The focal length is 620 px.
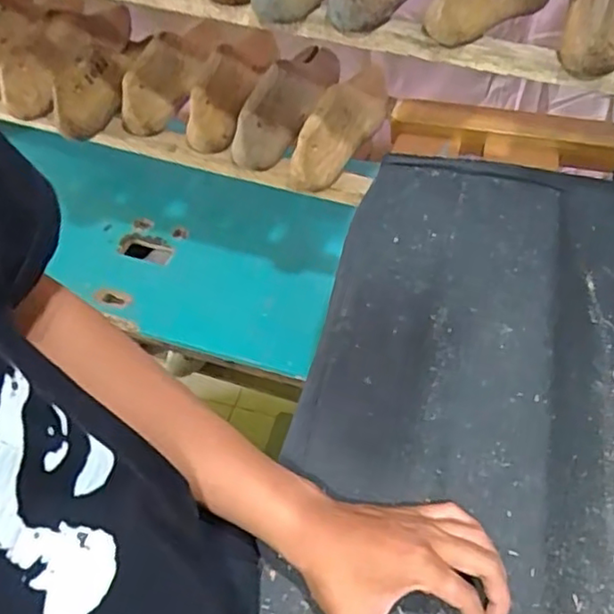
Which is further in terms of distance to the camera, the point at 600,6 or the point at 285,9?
the point at 285,9

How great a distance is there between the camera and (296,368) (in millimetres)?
880

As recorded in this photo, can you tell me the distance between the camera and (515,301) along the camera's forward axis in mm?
586

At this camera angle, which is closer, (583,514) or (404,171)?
(583,514)

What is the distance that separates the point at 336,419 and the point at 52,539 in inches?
11.73

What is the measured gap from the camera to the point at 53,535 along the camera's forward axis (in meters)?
0.27

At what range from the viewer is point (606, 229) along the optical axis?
64.1 centimetres

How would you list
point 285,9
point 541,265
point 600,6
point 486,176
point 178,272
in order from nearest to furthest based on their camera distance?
point 600,6 < point 285,9 < point 541,265 < point 486,176 < point 178,272

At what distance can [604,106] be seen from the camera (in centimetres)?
98.5

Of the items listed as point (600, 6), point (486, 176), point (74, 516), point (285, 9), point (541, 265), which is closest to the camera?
point (74, 516)

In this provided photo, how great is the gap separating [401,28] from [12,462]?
1.555 feet

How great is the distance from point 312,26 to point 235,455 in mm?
386

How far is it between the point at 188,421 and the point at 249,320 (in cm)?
50.4

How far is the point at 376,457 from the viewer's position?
0.52m

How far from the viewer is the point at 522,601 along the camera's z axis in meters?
0.43

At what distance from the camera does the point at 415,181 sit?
0.69 m

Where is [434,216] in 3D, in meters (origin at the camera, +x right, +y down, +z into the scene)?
(0.138, -0.097, 0.651)

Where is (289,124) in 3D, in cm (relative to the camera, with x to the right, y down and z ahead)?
(-1.9, -22.1, 75.6)

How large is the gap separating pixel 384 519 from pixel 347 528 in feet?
0.10

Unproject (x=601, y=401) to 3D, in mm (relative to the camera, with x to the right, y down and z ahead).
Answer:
(276, 89, 547)

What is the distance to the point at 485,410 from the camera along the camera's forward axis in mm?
521

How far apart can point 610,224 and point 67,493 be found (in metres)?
0.59

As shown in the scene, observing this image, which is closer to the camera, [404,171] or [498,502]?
[498,502]
